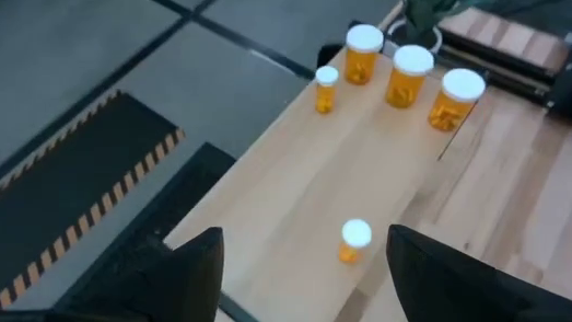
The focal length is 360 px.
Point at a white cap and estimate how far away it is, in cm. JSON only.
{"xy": [364, 35], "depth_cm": 44.3}
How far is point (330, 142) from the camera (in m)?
0.45
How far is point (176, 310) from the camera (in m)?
0.07
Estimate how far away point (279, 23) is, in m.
2.03
